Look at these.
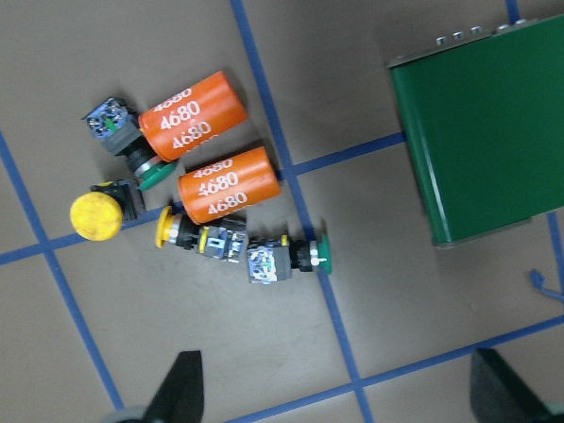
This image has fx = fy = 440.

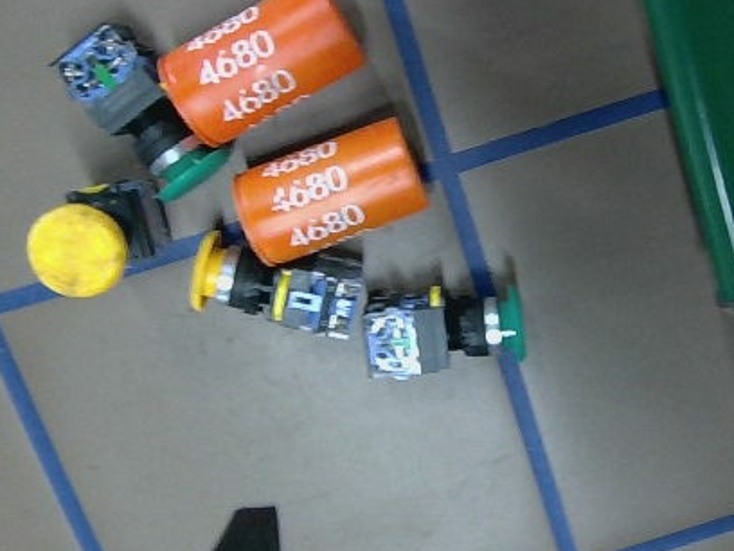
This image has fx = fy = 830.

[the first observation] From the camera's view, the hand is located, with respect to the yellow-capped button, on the right.
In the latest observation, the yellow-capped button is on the left.
